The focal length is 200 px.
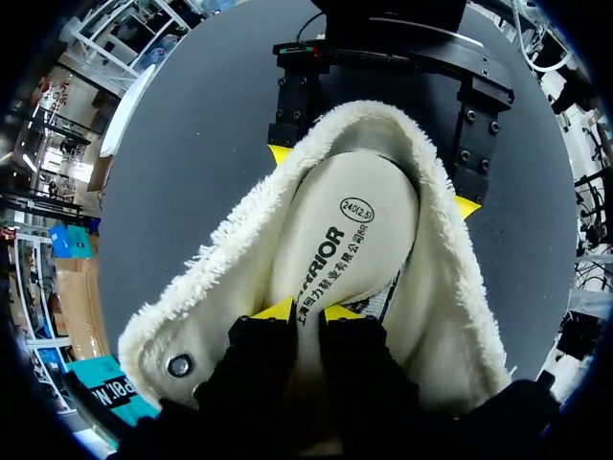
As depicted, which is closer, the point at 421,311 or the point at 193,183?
the point at 421,311

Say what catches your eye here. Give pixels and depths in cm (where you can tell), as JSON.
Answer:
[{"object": "fleece-lined shoe", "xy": [226, 282]}, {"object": "insole", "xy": [356, 225], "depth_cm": 9.4}]

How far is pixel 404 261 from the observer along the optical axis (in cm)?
9.0

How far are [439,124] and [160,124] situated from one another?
1.016ft

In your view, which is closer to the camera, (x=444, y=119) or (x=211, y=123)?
(x=444, y=119)

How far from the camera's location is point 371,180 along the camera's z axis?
3.70 inches

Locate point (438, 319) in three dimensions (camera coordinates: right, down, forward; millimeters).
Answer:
(47, 34, 57)

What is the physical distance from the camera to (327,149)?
8.3cm

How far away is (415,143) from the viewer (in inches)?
2.90

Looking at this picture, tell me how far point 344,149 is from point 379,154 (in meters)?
0.02

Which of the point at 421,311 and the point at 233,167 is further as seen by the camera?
the point at 233,167

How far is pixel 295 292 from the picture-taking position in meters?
0.10

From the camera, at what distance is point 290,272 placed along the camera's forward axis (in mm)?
98

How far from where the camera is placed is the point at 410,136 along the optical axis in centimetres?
7.4

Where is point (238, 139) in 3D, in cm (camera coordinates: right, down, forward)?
(-5.6, -7.0, 14.7)

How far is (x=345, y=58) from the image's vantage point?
0.267 feet

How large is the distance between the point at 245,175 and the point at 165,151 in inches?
5.12

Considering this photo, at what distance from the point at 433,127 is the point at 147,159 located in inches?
12.00
